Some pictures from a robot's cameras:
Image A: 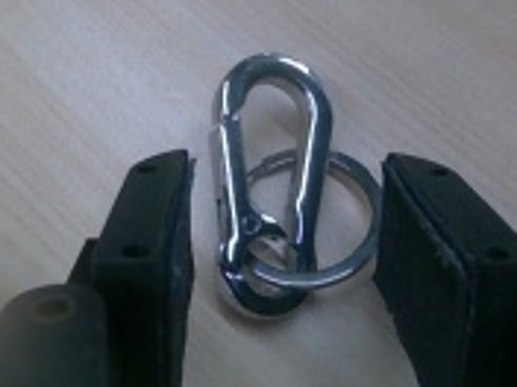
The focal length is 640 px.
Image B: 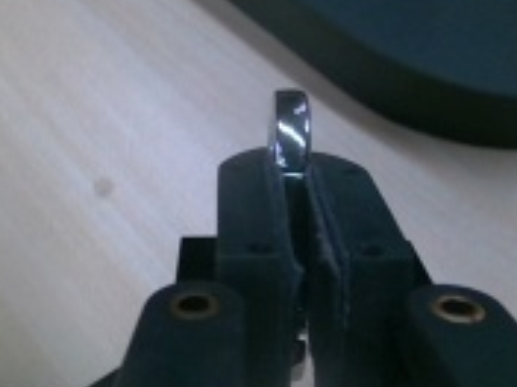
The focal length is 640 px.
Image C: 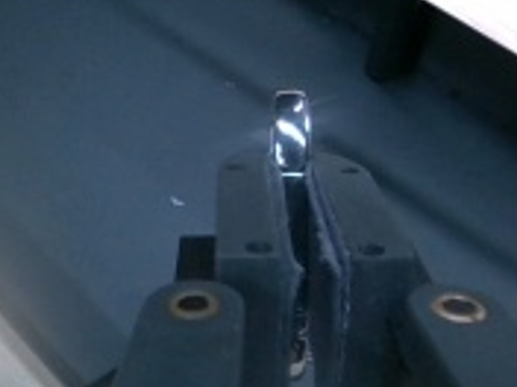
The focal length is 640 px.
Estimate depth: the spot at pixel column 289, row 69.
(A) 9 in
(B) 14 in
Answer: (A) 9 in
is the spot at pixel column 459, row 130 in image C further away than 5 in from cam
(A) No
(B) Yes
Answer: (B) Yes
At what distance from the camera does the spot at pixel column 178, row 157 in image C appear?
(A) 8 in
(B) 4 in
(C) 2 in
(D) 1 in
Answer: (A) 8 in
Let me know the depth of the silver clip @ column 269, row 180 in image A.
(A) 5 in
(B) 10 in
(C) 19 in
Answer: (A) 5 in
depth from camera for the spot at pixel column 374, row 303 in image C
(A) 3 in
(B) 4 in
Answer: (A) 3 in
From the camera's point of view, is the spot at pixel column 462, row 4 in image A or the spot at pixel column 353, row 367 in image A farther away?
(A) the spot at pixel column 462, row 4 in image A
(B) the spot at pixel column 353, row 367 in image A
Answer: (A) the spot at pixel column 462, row 4 in image A
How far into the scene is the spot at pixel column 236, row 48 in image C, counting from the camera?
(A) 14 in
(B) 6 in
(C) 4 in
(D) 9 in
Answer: (D) 9 in
